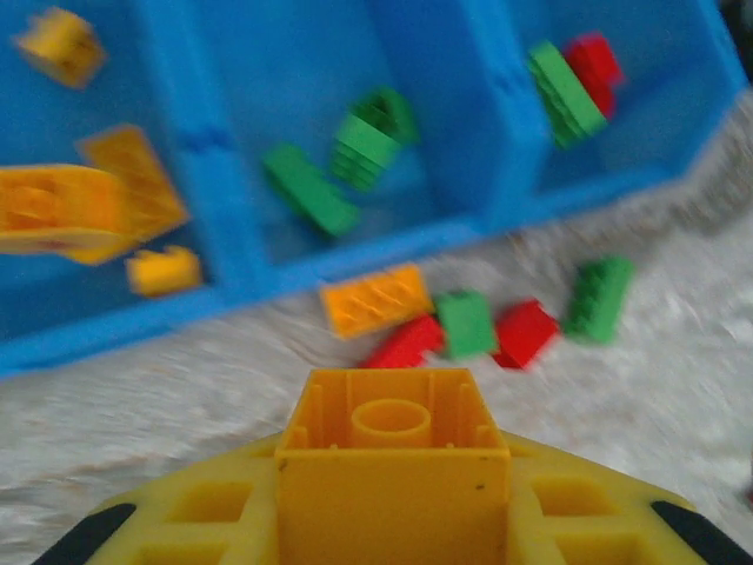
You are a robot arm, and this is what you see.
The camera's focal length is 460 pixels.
Is the red lego at (526, 328) narrower than a width of 0.08 m?
(a) No
(b) Yes
Answer: b
Is the blue tray at (194, 102) sitting left or right of the red lego at (526, 328) in the photo?
(a) right
(b) left
Answer: b
Does moving the red lego at (526, 328) to where the blue tray at (194, 102) is mean moving it farther from the camera or closer to the camera?
(a) farther
(b) closer
Answer: b
